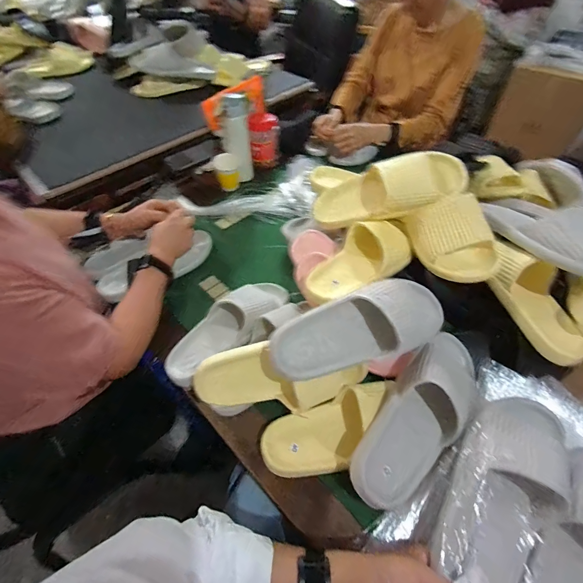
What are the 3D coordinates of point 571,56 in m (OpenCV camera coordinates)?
(1.293, -1.085, 1.528)

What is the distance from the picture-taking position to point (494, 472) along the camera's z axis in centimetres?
38.6

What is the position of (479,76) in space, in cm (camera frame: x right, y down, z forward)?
(101.7, -116.4, 179.0)

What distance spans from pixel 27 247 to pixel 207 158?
0.546m

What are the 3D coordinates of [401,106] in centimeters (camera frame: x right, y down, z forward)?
(35.5, -59.9, 107.0)

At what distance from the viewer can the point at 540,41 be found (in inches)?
62.98

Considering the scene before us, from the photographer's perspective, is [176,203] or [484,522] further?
[176,203]

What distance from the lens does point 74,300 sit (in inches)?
19.25

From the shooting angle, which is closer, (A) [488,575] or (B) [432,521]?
(A) [488,575]

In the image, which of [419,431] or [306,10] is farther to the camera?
[306,10]

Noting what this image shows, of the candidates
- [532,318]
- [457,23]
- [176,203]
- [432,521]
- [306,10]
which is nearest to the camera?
[432,521]

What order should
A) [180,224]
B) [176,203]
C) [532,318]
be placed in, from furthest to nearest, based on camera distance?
1. [176,203]
2. [180,224]
3. [532,318]

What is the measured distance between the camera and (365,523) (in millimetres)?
432

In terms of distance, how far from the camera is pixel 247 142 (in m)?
0.911

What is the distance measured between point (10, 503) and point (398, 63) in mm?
1488

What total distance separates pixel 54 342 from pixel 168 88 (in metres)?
0.978

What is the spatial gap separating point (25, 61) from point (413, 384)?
5.418ft

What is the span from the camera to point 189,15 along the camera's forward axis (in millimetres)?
1301

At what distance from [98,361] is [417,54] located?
3.808 feet

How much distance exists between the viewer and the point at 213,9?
1.285 metres

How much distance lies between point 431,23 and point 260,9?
3.147 ft

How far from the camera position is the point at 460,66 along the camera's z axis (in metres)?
0.922

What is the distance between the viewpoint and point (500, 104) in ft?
5.777
